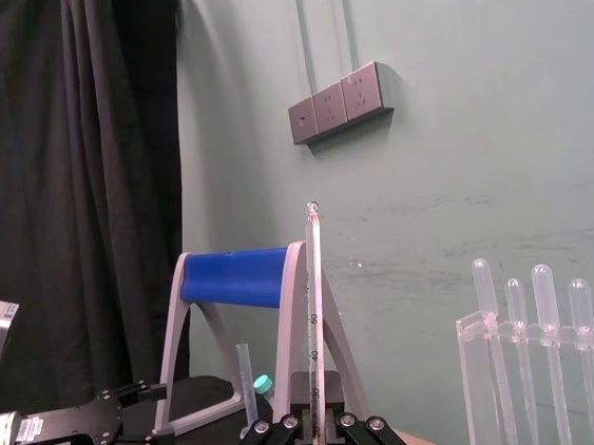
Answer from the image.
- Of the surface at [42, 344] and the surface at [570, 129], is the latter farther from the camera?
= No
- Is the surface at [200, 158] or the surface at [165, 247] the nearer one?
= surface at [165, 247]
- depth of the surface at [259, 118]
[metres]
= 1.11
